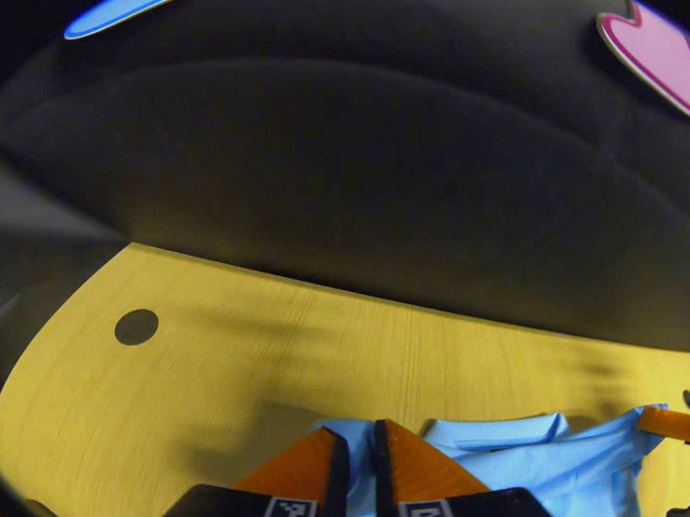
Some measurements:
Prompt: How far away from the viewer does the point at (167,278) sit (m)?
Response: 0.363 meters

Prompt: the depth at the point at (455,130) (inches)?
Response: 6.7 inches

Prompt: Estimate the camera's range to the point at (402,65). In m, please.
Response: 0.143 meters

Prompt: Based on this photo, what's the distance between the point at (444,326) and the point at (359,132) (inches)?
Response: 10.8 inches

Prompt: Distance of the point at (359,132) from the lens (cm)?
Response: 18.6 centimeters

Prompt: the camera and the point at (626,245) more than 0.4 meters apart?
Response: no

